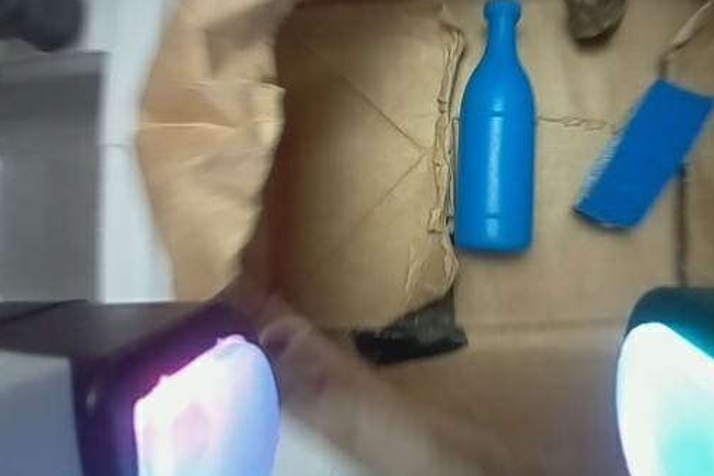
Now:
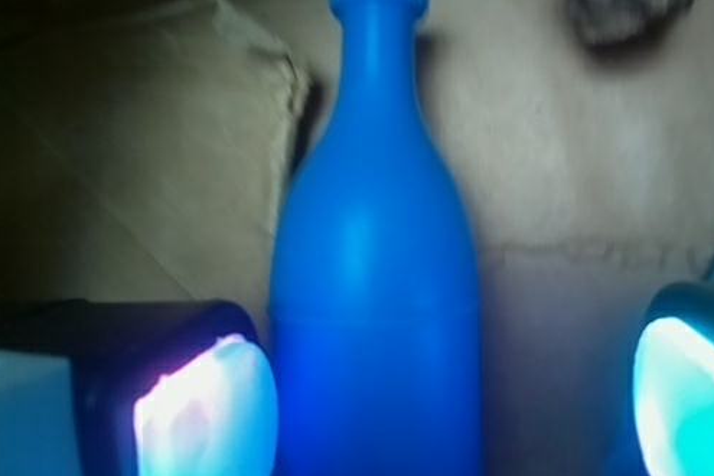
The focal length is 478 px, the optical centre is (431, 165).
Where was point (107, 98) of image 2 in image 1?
[360, 39]
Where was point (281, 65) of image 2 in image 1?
[454, 33]
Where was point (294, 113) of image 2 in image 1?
[458, 54]
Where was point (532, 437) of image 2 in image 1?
[546, 195]
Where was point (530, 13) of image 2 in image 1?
[554, 24]
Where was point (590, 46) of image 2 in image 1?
[578, 40]
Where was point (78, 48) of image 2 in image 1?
[344, 14]
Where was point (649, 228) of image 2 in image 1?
[597, 115]
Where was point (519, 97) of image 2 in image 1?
[548, 58]
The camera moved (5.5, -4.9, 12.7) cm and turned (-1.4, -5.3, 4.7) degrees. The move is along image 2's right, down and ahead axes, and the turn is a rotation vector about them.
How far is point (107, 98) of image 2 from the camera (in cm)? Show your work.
Same point in image 1: (360, 39)
Lens distortion: too large to triangulate
Depth ≈ 10.4 cm
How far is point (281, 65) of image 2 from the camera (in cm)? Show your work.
Same point in image 1: (454, 33)
Lens distortion: small
With the camera's turn undone = (454, 33) rotated by (1.4, 5.3, -4.7) degrees = (487, 16)
Parallax in x = 487 − 281 = 206 px
Pixels from centre = 487 − 431 = 56 px
Depth = (focal length × move right − pixels from centre × move ahead) ÷ parallax = (478 × 5.5 − 56 × 12.7) ÷ 206 = (2629 − 711.2) ÷ 206 = 1917.8 ÷ 206 = 9.3 cm
